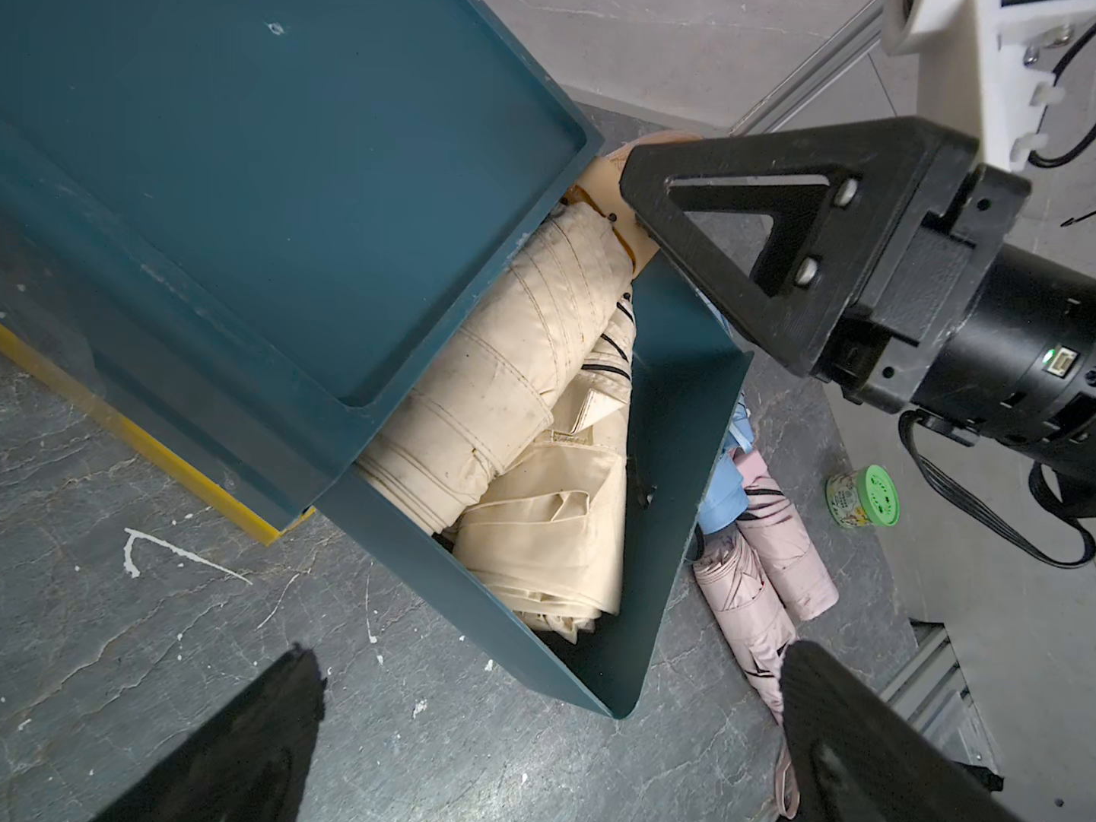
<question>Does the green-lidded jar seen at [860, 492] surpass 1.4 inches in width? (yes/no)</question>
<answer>Yes.</answer>
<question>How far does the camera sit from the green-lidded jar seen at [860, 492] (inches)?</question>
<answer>24.2 inches.</answer>
